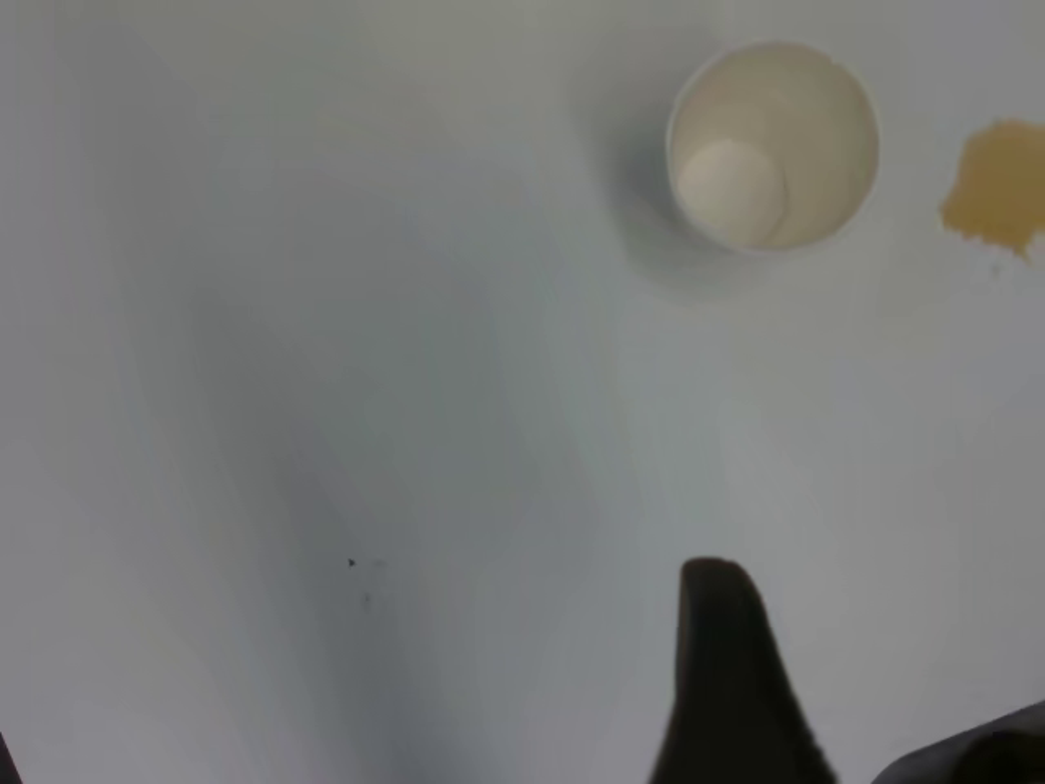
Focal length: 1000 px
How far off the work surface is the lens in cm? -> ~54.6 centimeters.
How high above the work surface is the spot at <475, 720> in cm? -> ~0.0 centimeters.
